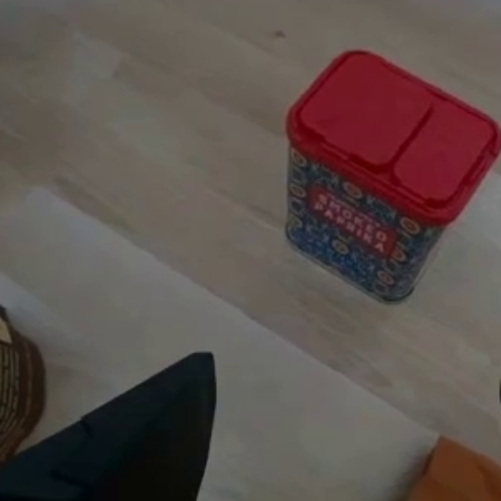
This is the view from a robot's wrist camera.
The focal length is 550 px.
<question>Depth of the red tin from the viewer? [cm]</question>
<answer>17.7 cm.</answer>
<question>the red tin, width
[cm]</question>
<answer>6.5 cm.</answer>
